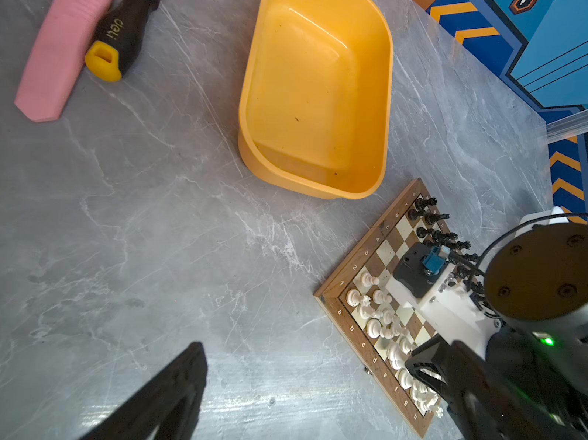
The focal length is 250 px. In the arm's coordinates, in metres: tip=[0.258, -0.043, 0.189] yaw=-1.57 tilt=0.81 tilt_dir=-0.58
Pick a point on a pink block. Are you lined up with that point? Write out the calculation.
Pink block: at (55, 62)
Going straight down, the gripper lands at: (234, 300)
Gap right in the picture ≈ -0.146 m
Gap up in the picture ≈ 0.178 m
Picture right, in the arm's axes = (cos(yaw), sin(yaw)) = (cos(-1.57), sin(-1.57)) = (0.001, -1.000)
Picture up, in the arm's axes = (-sin(yaw), cos(yaw)) = (1.000, 0.001)
Move = gap right × picture right + gap up × picture up = -0.146 × (0.001, -1.000) + 0.178 × (1.000, 0.001) = (0.178, 0.146) m
Goal = tip + move = (0.258, -0.043) + (0.178, 0.146) = (0.436, 0.103) m
Length of the move = √(0.178² + 0.146²) = 0.230 m
Lined up (within 0.02 m)? 0.230 ≥ 0.02, so no
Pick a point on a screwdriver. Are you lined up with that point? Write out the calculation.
Screwdriver: at (116, 39)
Going straight down, the gripper lands at: (234, 300)
Gap right in the picture ≈ -0.109 m
Gap up in the picture ≈ 0.201 m
Picture right, in the arm's axes = (cos(yaw), sin(yaw)) = (cos(-1.57), sin(-1.57)) = (0.001, -1.000)
Picture up, in the arm's axes = (-sin(yaw), cos(yaw)) = (1.000, 0.001)
Move = gap right × picture right + gap up × picture up = -0.109 × (0.001, -1.000) + 0.201 × (1.000, 0.001) = (0.201, 0.109) m
Goal = tip + move = (0.258, -0.043) + (0.201, 0.109) = (0.459, 0.066) m
Length of the move = √(0.201² + 0.109²) = 0.229 m
Lined up (within 0.02 m)? 0.229 ≥ 0.02, so no
